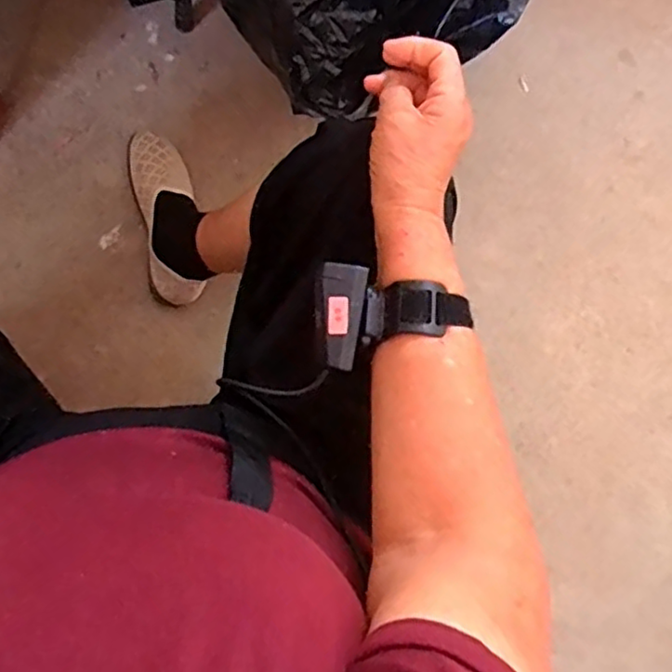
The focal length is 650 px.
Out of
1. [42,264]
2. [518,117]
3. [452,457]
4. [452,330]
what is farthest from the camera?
[518,117]

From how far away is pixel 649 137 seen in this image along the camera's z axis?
3.305 ft

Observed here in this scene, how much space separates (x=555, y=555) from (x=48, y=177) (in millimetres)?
856

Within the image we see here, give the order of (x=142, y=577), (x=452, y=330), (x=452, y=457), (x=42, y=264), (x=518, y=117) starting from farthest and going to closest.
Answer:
(x=518, y=117)
(x=42, y=264)
(x=452, y=330)
(x=452, y=457)
(x=142, y=577)

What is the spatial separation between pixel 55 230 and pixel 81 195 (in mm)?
63

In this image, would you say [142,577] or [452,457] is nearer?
[142,577]

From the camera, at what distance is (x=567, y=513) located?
907 millimetres

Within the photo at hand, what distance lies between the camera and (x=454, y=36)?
806 millimetres

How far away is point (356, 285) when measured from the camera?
16.66 inches

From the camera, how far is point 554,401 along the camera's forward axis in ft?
3.035

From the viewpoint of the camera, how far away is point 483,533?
0.349 m

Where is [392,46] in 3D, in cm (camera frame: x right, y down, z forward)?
(4.0, -20.5, 44.2)

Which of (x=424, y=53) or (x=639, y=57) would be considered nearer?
(x=424, y=53)

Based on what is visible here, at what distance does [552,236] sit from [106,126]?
0.668 m

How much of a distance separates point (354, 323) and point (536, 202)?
2.099 feet

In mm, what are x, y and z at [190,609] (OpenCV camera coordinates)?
(-59, 107, 268)

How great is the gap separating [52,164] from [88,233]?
0.410 feet

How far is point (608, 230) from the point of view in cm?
97.3

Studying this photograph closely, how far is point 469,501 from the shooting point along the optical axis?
14.16 inches

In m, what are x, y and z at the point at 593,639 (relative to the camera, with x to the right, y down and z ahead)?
(0.329, 0.386, 0.924)

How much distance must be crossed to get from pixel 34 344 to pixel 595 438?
2.487 ft

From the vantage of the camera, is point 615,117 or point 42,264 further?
point 615,117

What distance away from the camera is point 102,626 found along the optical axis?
25.3 cm
